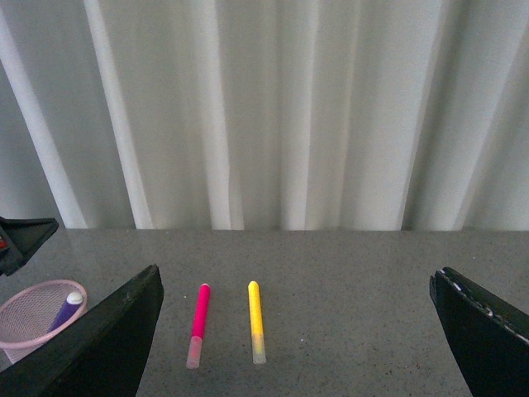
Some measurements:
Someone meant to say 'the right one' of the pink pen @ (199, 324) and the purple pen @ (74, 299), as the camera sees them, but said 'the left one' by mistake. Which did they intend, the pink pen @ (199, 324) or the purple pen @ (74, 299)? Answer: The pink pen
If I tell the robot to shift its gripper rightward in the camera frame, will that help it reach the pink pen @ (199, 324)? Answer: No
